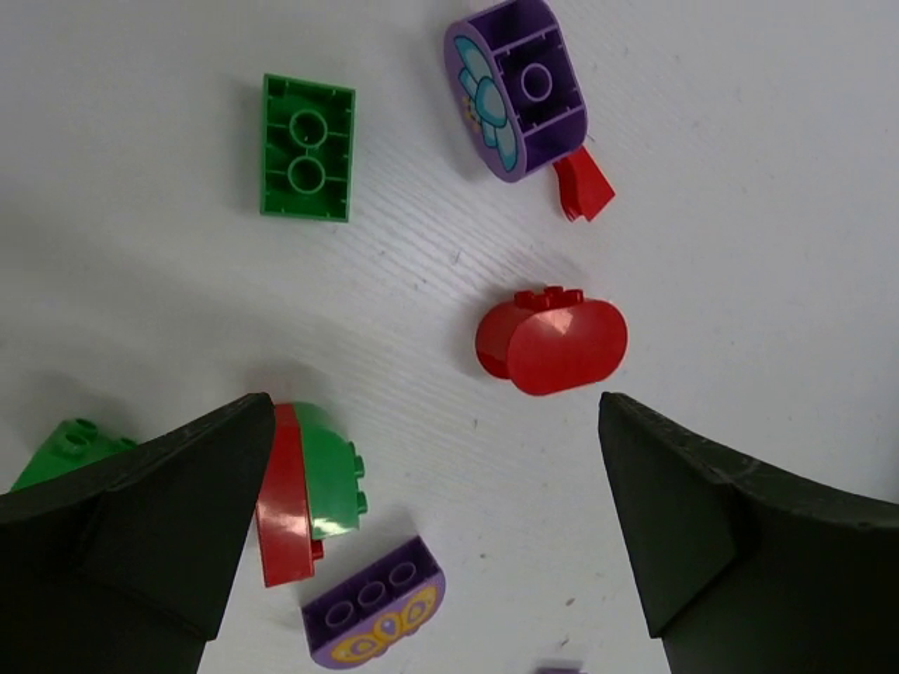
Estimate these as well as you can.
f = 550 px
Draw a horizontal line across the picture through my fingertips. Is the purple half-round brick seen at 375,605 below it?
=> yes
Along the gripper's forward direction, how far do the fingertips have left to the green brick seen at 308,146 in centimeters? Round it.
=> 10cm
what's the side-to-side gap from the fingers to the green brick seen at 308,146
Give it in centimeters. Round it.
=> left: 5cm
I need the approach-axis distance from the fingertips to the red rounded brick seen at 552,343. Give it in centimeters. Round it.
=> 7cm
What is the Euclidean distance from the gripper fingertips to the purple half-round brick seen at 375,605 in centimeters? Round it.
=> 13cm
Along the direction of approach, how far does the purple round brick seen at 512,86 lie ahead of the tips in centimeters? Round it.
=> 12cm
